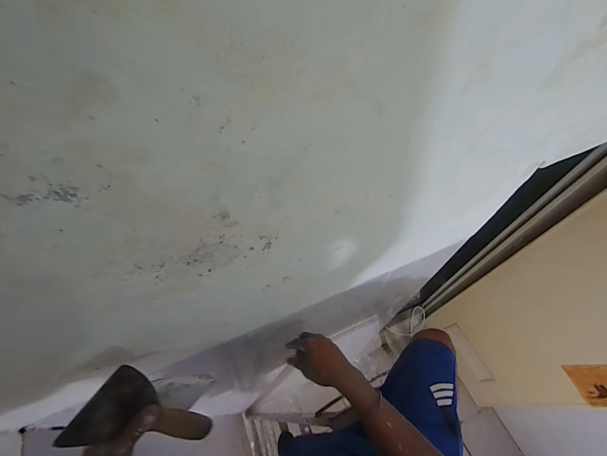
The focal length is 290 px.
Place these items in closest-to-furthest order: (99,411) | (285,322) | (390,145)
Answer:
(390,145) < (99,411) < (285,322)

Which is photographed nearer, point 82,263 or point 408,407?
point 82,263

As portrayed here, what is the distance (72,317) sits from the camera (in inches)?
9.96

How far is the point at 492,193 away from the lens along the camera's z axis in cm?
45.5

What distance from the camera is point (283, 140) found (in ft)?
0.65

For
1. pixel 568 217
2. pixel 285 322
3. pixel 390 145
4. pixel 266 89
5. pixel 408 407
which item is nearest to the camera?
pixel 266 89

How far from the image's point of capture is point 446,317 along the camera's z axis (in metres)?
1.99

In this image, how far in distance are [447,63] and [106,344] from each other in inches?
16.73

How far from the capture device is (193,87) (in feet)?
0.47

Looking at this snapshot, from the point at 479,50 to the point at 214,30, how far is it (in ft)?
0.61

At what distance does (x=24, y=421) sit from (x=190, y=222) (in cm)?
49.0

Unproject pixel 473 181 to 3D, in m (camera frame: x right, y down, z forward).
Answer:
(0.229, -0.063, 0.389)

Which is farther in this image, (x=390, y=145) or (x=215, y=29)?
(x=390, y=145)

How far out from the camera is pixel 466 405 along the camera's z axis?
1.94 m

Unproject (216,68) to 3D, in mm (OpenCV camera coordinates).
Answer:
(-44, -80, 142)

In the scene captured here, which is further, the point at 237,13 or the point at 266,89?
the point at 266,89

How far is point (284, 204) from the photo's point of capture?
25.7 centimetres

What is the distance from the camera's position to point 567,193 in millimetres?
1007

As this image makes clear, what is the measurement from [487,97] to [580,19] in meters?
0.08

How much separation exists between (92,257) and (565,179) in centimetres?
134.3

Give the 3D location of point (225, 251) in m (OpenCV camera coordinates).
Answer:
(-0.076, 0.022, 0.277)

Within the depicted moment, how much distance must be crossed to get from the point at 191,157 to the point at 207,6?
80mm

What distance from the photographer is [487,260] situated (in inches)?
57.82
